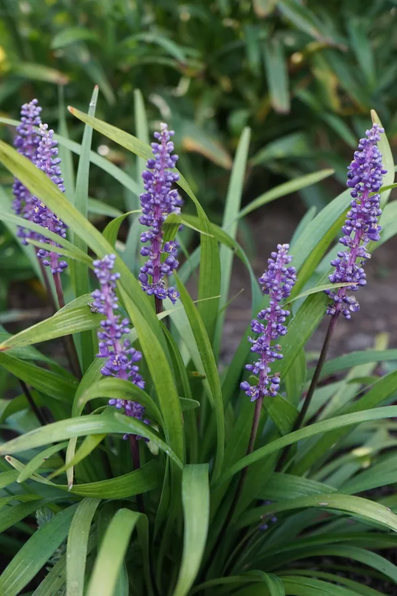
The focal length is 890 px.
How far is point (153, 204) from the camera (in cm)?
45.4
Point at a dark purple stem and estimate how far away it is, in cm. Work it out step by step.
Location: (311, 387)
Edge pixels: (278, 471), (339, 310)
Apparent size = √((339 − 278)² + (471 − 310)²) = 172 px
Physical size ≈ 9.8 cm
Depth = focal length × physical size / apparent size = 890 × 9.8 / 172 = 50.7 cm
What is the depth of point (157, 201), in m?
0.451
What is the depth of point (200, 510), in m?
0.430
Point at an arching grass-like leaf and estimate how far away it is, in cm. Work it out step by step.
Location: (81, 242)
Edge pixels: (83, 371), (96, 85)
Apparent size = √((96 − 83)² + (371 − 85)²) = 286 px
Physical size ≈ 17.3 cm
Depth = focal length × physical size / apparent size = 890 × 17.3 / 286 = 53.8 cm
